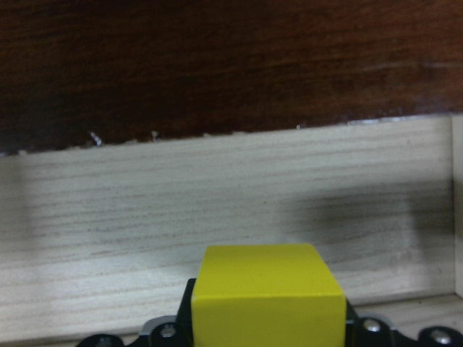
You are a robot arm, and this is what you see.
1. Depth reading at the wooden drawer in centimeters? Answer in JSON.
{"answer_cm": 20.9}
